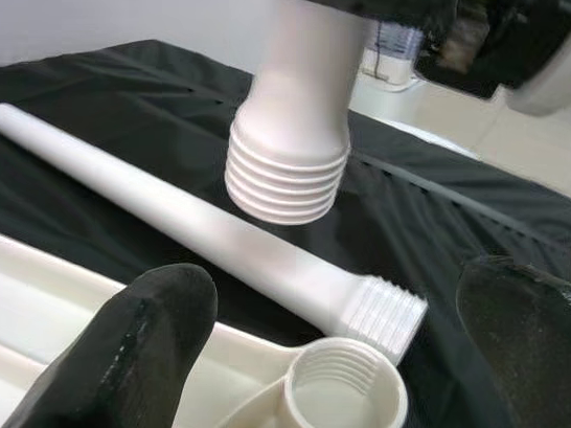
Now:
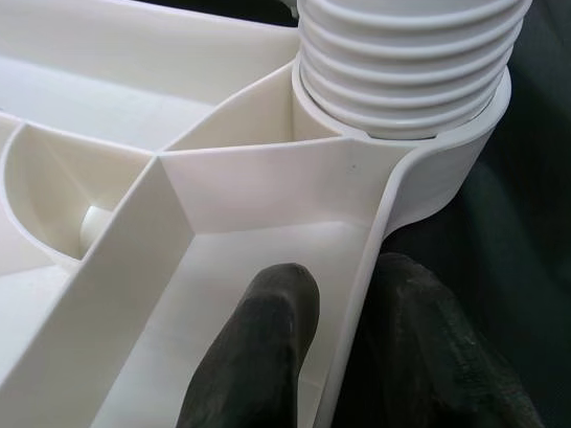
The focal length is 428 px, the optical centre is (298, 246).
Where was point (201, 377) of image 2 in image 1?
on the gripper
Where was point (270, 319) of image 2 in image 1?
on the gripper
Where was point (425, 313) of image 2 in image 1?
on the gripper
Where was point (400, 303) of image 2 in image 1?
on the gripper
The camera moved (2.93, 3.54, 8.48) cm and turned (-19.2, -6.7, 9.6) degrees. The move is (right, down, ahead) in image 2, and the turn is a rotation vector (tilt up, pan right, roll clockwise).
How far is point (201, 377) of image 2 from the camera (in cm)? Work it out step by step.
Same point in image 1: it moves with the camera, so can't triangulate
Depth ~ 6.3 cm
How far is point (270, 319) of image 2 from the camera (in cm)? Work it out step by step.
Same point in image 1: it moves with the camera, so can't triangulate
Depth ~ 6.7 cm
